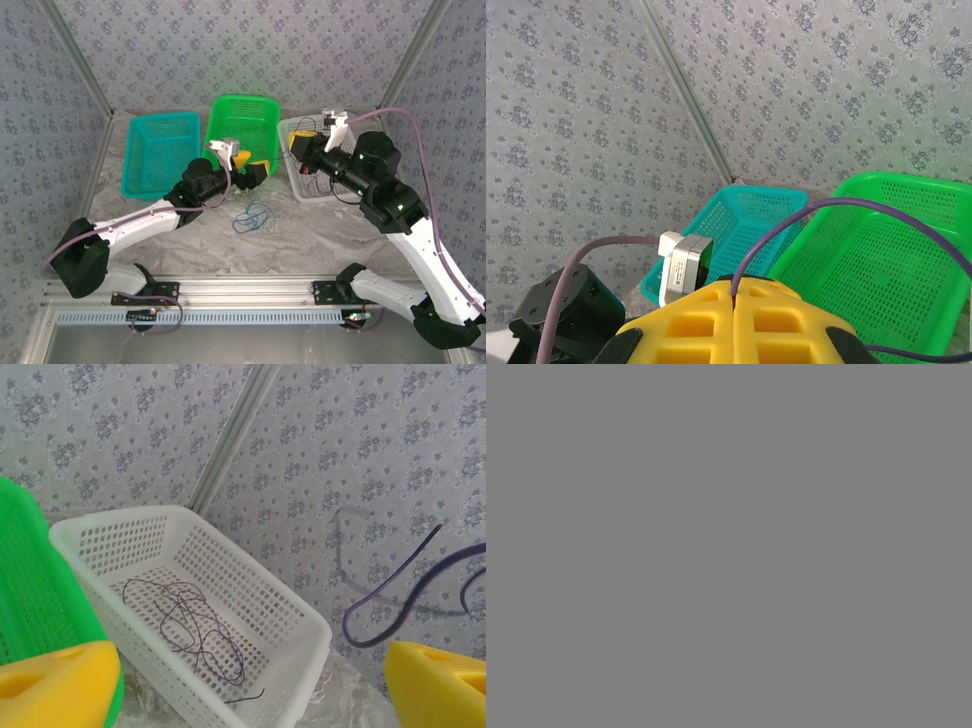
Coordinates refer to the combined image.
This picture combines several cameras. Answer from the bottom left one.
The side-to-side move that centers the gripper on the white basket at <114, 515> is 190 millimeters to the left.
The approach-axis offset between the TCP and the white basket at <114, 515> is 324 millimeters.
